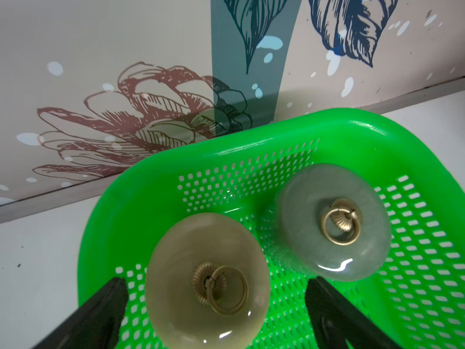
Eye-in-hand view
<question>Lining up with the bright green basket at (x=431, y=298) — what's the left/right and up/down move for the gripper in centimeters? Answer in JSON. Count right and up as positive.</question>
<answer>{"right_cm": 17.2, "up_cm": -6.8}</answer>
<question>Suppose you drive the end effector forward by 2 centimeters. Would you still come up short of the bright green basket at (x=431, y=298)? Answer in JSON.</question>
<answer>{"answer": true}</answer>
